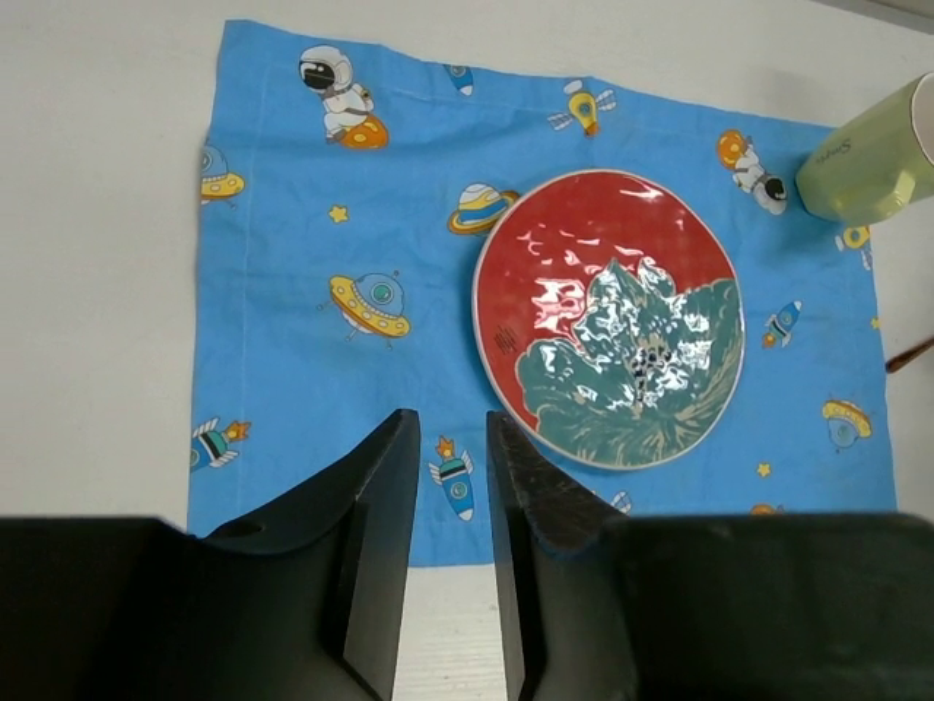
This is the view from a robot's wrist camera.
- What lateral offset separates the plate at pixel (607, 307) from the gripper's fingertips?
- 10.6 centimeters to the right to line up with the plate at pixel (607, 307).
- What lateral offset separates the blue cloth at pixel (318, 222) from the gripper's fingertips?
- 9.2 centimeters to the left to line up with the blue cloth at pixel (318, 222).
- What lateral offset separates the mug at pixel (870, 168) from the gripper's fingertips?
- 30.5 centimeters to the right to line up with the mug at pixel (870, 168).
- For this image, determine the depth of the plate at pixel (607, 307).
- Close to 41.7 centimeters.
- What is the forward (approach-axis) distance from the jaw tips to the mug at pixel (870, 168)?
- Roughly 29.3 centimeters ahead of the tips.
- How far to go forward till I'm level with the blue cloth at pixel (318, 222)?
- Around 21.9 centimeters to go.
